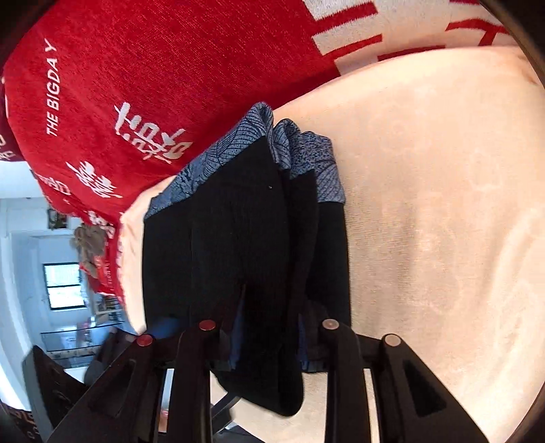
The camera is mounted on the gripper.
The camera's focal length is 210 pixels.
Prompt: What's the z-distance of pixel 322,234 from the camera in m?
Response: ~0.113 metres

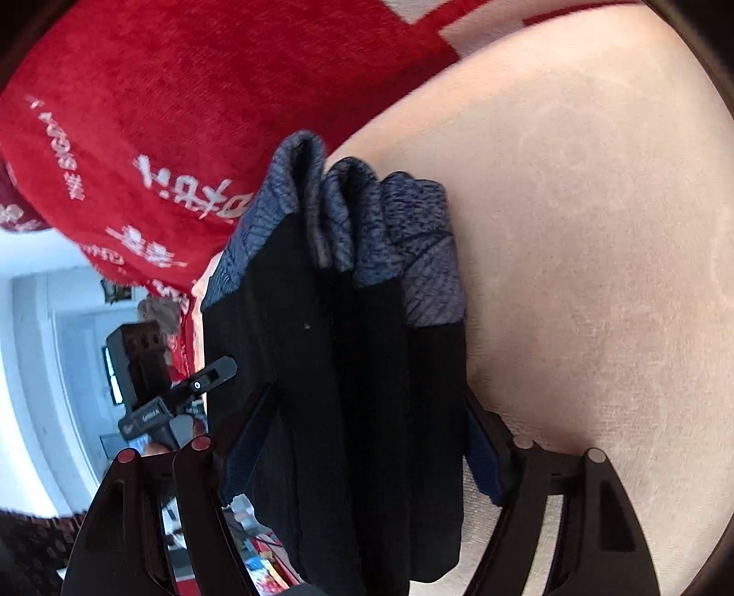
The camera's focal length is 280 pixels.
Prompt: What's the z-distance of pixel 487,508 from the camera in m?
Response: ~0.083 metres

